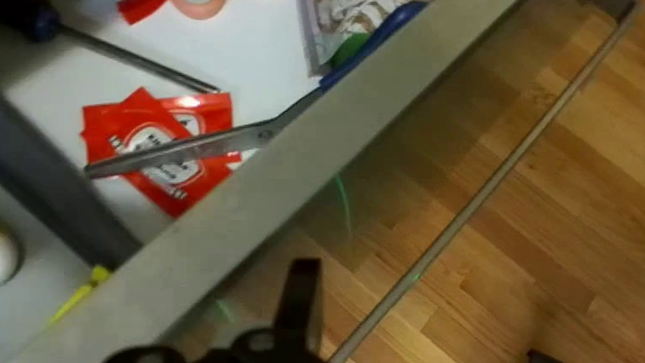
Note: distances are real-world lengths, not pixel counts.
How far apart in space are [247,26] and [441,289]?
32.77 inches

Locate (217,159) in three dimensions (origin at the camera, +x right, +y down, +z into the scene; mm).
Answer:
(-56, -11, 342)

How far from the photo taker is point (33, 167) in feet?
0.96

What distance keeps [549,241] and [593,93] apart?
427 millimetres

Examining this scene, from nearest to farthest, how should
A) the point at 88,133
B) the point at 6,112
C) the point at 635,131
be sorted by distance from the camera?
the point at 6,112 → the point at 88,133 → the point at 635,131

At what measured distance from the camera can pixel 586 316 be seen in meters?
1.14

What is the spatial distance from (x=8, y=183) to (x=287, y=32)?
0.18 metres

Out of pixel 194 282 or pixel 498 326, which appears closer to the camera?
pixel 194 282

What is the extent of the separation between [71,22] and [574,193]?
1.12 metres

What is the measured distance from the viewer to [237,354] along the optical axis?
11.2cm

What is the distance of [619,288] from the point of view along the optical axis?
1179 mm

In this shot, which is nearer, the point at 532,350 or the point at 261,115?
the point at 261,115

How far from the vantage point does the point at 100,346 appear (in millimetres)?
143

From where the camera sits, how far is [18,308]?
29.0 centimetres

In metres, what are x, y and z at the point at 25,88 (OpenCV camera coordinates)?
(-0.158, -0.049, 0.350)

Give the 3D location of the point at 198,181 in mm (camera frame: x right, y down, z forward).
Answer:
(-64, 1, 334)

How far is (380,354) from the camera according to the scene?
3.456ft

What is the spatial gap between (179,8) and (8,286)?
0.19 m

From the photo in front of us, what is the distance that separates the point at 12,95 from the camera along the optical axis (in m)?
0.35

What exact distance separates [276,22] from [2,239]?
0.20 metres

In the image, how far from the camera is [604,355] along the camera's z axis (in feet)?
3.63

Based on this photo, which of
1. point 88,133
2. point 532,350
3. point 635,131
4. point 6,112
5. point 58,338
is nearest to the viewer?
point 58,338

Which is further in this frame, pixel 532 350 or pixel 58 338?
pixel 532 350
